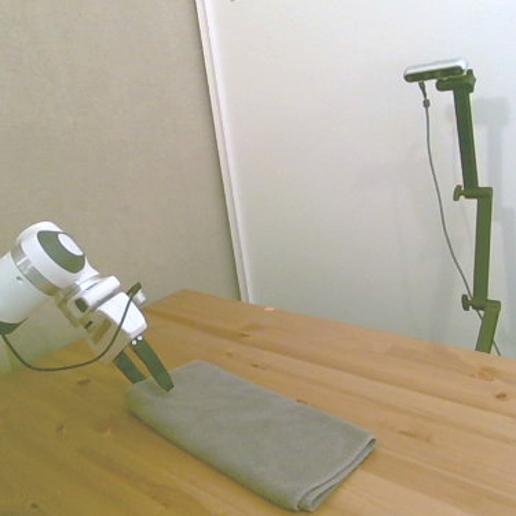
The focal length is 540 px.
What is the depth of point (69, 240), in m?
0.859
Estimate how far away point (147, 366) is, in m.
0.867
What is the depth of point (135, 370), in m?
0.948
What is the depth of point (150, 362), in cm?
87.0
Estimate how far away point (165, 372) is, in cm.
87.9
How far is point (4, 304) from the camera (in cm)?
79.2
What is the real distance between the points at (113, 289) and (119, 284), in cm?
1.3
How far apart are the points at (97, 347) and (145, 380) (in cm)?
10.4
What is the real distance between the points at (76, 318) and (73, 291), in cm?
4.5
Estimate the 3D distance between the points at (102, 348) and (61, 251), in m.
0.221
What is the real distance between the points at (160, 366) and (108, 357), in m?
0.126
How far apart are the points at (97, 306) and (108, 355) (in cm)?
14.2
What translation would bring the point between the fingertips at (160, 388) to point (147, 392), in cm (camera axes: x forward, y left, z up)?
2.8, 2.7, -1.5
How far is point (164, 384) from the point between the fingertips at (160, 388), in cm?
4.8
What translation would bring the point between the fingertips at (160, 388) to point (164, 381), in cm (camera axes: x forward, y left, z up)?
-4.0, -1.4, 2.3
